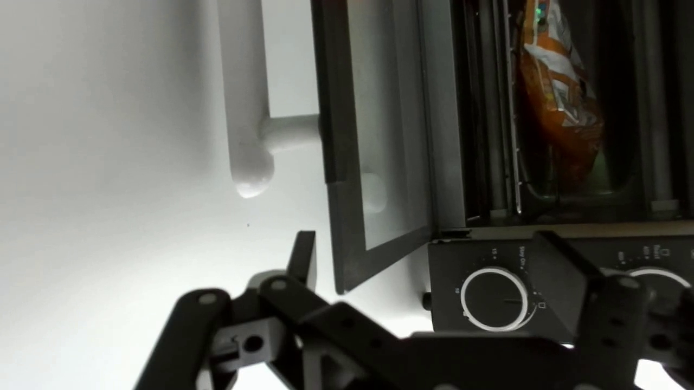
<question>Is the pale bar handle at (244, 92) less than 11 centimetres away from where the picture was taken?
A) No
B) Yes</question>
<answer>A</answer>
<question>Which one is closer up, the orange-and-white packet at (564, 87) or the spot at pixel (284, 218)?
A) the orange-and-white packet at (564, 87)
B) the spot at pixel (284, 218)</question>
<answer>B</answer>
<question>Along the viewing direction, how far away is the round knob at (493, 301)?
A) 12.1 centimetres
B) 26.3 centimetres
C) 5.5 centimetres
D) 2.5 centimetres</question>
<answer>B</answer>
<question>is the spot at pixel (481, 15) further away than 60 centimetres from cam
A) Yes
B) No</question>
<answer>B</answer>
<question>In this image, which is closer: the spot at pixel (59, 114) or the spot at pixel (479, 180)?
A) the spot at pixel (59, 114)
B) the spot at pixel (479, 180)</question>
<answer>A</answer>
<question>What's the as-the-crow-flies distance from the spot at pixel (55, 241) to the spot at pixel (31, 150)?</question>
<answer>2.8 centimetres</answer>
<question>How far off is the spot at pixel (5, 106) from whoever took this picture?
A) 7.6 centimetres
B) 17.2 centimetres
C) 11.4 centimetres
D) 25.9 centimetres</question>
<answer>C</answer>
